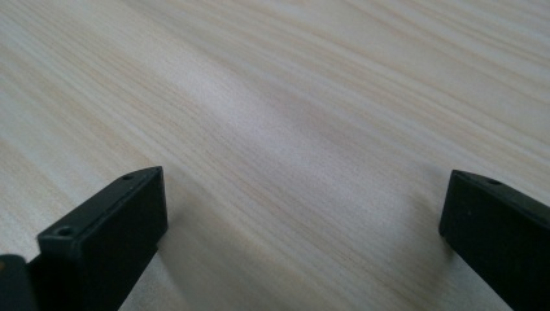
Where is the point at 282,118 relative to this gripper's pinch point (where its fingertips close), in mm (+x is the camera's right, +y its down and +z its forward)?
(-6, -21, 1)

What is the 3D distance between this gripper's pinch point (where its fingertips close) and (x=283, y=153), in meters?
0.010

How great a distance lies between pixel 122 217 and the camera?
6.3 centimetres

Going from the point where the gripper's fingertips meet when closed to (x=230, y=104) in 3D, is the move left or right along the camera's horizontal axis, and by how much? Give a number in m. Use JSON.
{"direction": "left", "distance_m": 0.027}

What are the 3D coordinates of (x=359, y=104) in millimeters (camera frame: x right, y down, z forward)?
(35, -21, 116)

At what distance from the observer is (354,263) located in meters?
0.092

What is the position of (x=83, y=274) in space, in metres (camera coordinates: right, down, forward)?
(-0.036, 0.022, 0.053)

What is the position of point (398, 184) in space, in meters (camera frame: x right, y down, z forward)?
(0.045, 0.011, 0.103)

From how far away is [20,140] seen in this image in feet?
0.355

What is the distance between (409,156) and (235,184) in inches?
2.62

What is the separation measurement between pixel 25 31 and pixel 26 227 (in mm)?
94

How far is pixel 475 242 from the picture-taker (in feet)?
0.235

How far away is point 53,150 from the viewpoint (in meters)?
0.107

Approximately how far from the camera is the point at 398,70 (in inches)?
4.84

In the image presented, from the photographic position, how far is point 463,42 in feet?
0.426

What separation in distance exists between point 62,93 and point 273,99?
88 millimetres

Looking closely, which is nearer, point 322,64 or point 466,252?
point 466,252

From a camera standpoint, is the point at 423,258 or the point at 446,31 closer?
the point at 423,258

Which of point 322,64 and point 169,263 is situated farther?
point 322,64

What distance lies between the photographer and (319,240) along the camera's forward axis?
9.5cm

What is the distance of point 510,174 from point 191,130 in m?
0.122

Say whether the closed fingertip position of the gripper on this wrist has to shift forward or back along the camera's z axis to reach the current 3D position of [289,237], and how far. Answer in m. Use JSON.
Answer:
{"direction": "back", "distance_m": 0.017}

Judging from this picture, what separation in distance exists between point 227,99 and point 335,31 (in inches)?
2.39

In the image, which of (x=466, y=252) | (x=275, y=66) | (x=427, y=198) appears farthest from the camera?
(x=275, y=66)

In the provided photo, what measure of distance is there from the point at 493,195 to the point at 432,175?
39 millimetres

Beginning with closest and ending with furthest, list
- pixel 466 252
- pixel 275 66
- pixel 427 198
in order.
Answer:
pixel 466 252 → pixel 427 198 → pixel 275 66

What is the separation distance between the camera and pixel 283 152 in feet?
0.352
